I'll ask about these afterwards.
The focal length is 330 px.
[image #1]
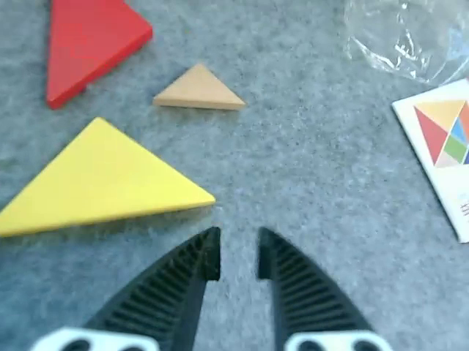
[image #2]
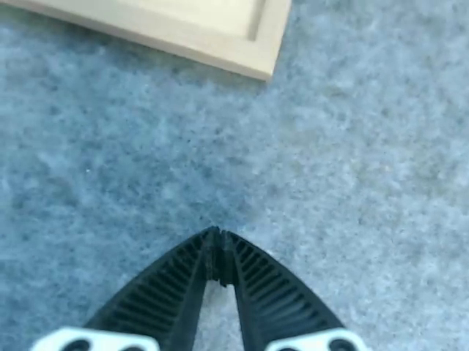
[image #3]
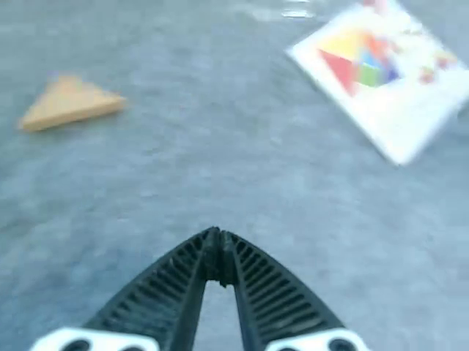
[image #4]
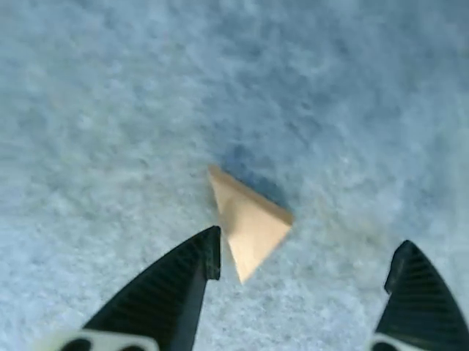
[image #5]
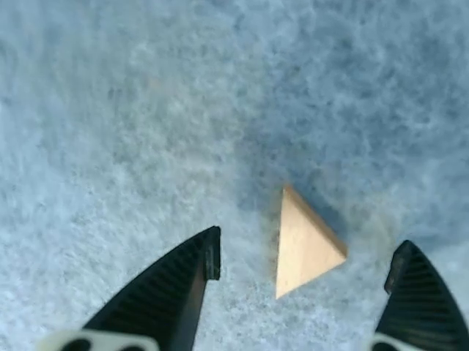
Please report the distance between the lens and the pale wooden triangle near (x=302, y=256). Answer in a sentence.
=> The pale wooden triangle near (x=302, y=256) has a depth from the camera of 12.6 cm.
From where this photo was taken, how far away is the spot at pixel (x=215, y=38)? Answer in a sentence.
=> The spot at pixel (x=215, y=38) sits 11.0 cm from the camera.
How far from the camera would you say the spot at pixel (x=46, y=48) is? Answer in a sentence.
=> The depth of the spot at pixel (x=46, y=48) is 12.7 cm.
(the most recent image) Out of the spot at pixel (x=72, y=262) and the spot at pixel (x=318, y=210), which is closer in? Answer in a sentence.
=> Of the two, the spot at pixel (x=72, y=262) and the spot at pixel (x=318, y=210), the one nearest the camera is the spot at pixel (x=318, y=210).
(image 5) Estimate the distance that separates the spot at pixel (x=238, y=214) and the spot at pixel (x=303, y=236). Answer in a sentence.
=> From the spot at pixel (x=238, y=214) to the spot at pixel (x=303, y=236) it is 2.8 cm.
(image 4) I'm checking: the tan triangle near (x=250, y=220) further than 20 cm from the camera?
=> No.
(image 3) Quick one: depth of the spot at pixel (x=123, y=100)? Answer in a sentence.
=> The distance between the lens and the spot at pixel (x=123, y=100) is 18.8 cm.
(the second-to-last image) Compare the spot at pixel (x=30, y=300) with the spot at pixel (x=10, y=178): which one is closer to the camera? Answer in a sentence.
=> Of the spot at pixel (x=30, y=300) and the spot at pixel (x=10, y=178), the camera is closer to the spot at pixel (x=10, y=178).
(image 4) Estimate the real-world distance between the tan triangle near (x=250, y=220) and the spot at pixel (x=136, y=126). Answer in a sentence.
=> The segment joining the tan triangle near (x=250, y=220) and the spot at pixel (x=136, y=126) has a length of 5.4 cm.
